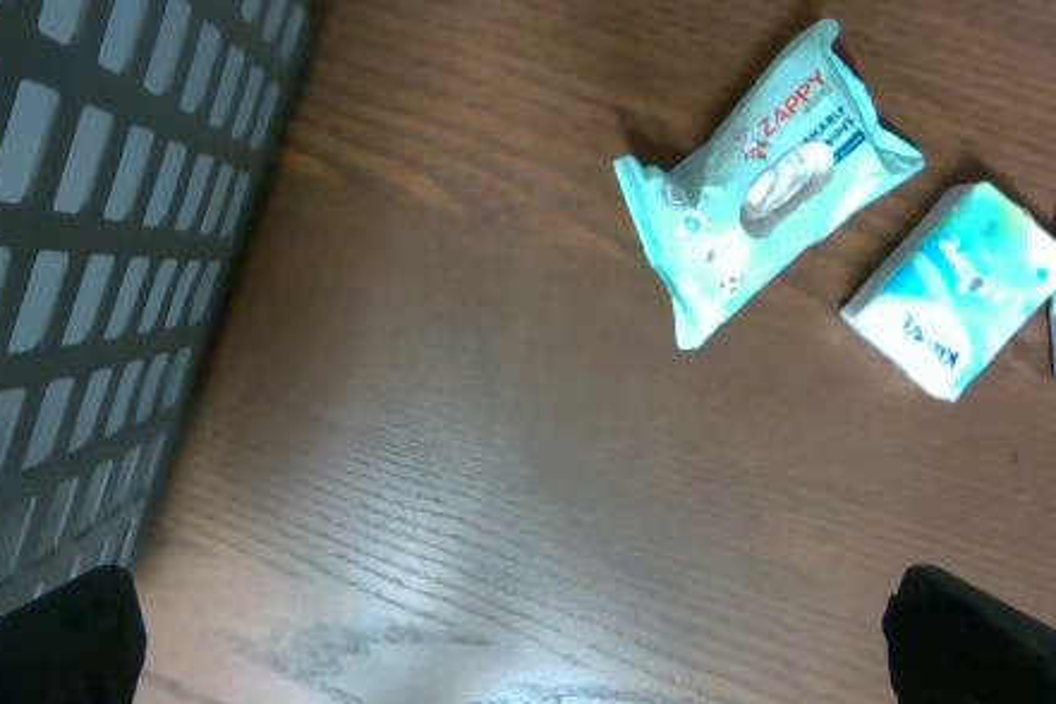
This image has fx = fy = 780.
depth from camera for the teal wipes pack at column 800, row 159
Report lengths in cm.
29.6
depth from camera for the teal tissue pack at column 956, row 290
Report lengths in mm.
300
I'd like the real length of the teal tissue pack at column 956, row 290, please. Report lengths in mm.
76
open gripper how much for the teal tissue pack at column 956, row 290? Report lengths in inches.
2.1
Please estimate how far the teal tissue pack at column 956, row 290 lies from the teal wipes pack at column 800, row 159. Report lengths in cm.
8.0
